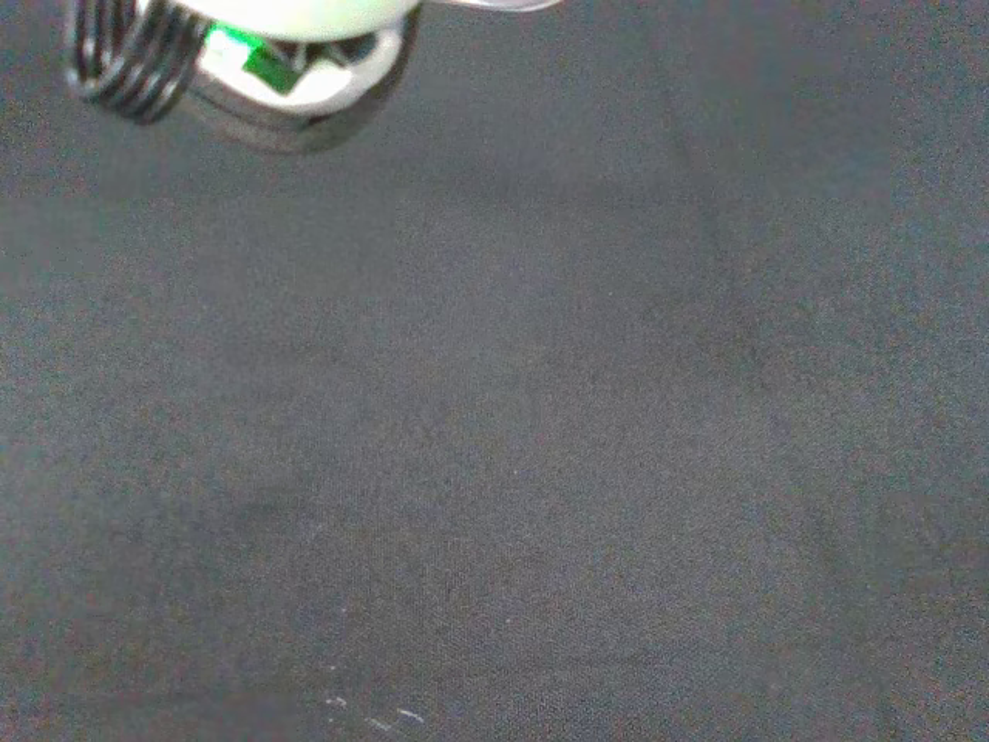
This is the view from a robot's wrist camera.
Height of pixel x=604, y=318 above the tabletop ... 0 millimeters
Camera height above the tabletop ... 193 millimeters
